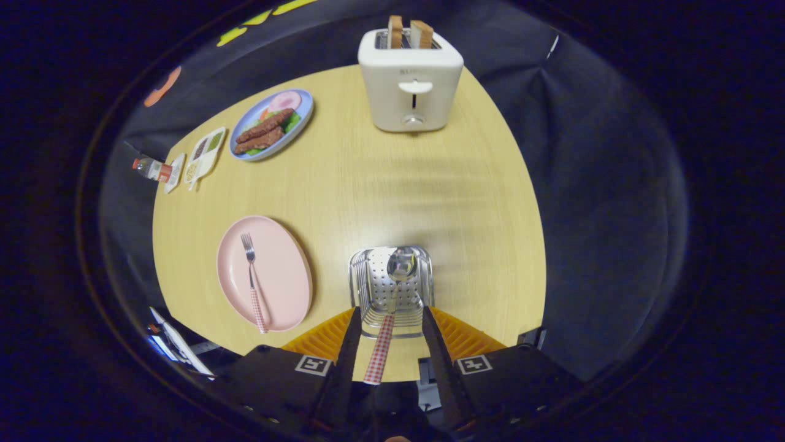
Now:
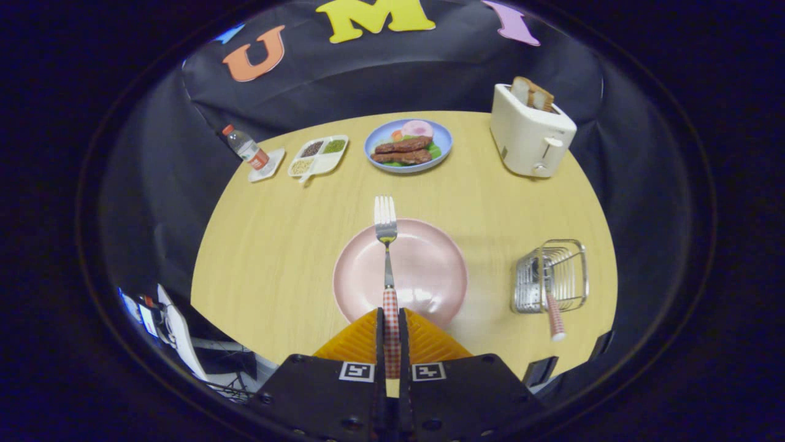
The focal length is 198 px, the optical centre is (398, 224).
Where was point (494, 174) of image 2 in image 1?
[359, 136]
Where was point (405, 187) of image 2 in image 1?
[263, 173]
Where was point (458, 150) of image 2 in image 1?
[321, 116]
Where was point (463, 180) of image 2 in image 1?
[318, 152]
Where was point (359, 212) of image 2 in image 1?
[230, 208]
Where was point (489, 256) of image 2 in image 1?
[337, 243]
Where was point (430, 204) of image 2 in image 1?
[281, 190]
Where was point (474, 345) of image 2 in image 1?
hidden
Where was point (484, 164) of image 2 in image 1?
[348, 126]
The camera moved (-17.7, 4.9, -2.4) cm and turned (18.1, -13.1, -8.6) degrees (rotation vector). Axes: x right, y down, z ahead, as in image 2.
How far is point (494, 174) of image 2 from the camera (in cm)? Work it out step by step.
In image 1: (359, 136)
Lens distortion: too large to triangulate
Estimated depth ≈ 36.8 cm
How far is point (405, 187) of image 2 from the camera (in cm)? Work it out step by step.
In image 1: (263, 173)
Lens distortion: too large to triangulate
Estimated depth ≈ 38.2 cm
